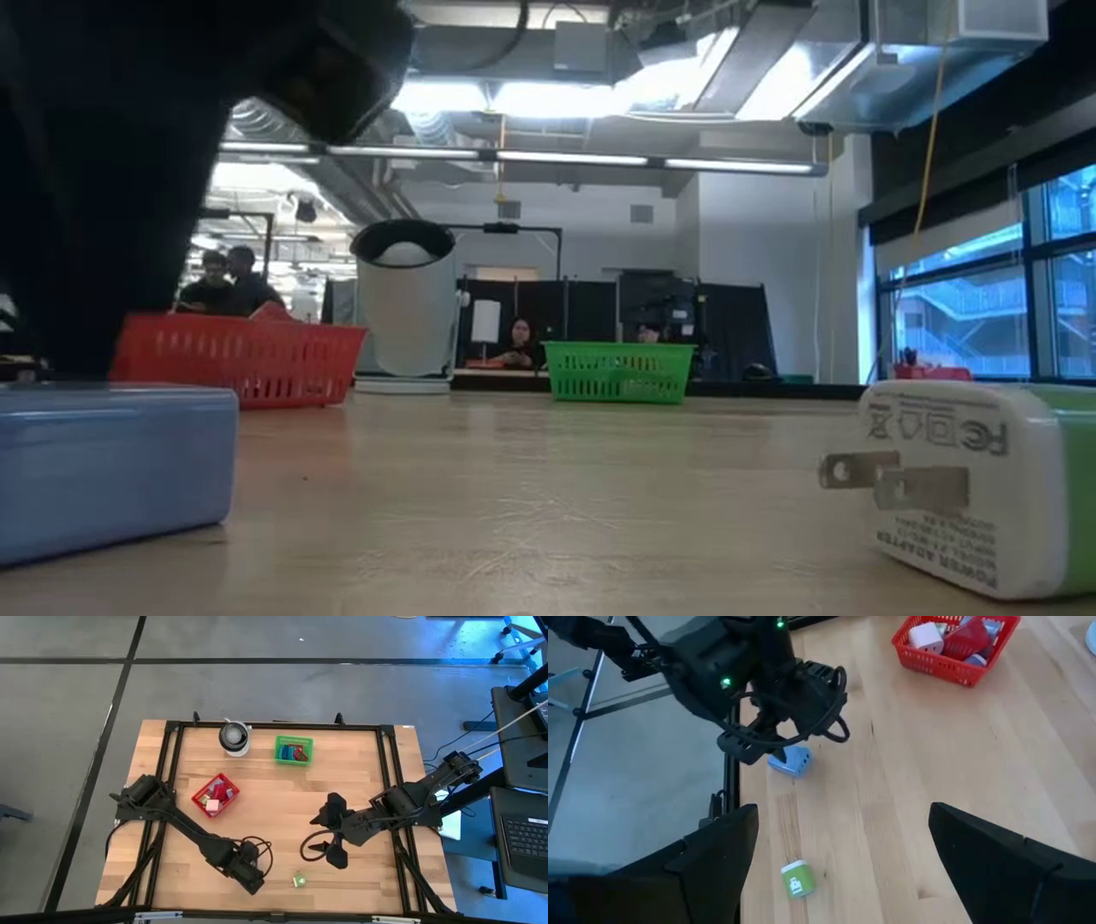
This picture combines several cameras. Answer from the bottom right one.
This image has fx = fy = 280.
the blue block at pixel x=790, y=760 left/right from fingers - 5.8 cm left
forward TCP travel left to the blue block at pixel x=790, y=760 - 31.3 cm
